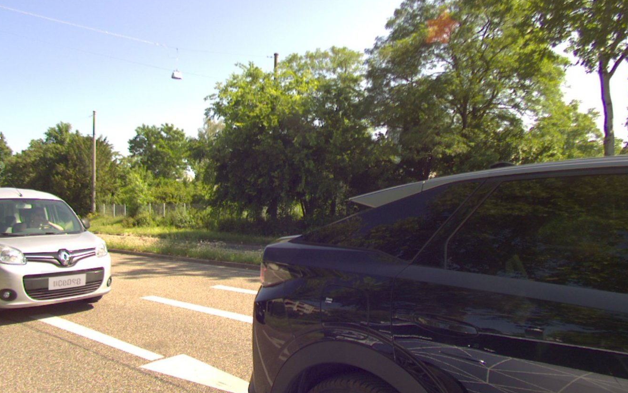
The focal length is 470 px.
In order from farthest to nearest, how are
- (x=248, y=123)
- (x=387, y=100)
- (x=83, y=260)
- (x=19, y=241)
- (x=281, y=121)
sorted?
1. (x=281, y=121)
2. (x=248, y=123)
3. (x=387, y=100)
4. (x=83, y=260)
5. (x=19, y=241)

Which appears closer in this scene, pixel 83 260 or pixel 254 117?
pixel 83 260

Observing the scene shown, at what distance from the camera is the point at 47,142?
55.0 metres

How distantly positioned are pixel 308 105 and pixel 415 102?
4.76 m

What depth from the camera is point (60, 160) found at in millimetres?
49399

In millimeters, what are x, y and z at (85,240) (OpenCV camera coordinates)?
(-3369, 629, 6626)

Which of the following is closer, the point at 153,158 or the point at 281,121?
the point at 281,121

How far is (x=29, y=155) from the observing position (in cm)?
5047

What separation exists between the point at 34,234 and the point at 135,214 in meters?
35.8

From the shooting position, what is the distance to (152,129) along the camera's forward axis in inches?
2368

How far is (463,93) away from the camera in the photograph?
67.6 feet

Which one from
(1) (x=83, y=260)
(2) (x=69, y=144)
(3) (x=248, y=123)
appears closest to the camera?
(1) (x=83, y=260)

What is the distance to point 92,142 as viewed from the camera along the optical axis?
1813 inches

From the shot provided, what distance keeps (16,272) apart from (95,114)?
45703 mm

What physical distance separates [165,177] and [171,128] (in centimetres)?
651

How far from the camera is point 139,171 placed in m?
53.4

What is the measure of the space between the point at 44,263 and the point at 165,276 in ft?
13.6

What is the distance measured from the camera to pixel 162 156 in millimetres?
64294

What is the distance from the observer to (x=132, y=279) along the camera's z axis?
30.9 ft

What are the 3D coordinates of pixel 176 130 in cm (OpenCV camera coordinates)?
(-1854, -870, 6204)

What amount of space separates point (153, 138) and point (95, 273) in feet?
194

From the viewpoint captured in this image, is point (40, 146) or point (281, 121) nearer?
point (281, 121)

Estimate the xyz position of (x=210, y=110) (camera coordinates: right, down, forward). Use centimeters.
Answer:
(-575, -463, 2579)
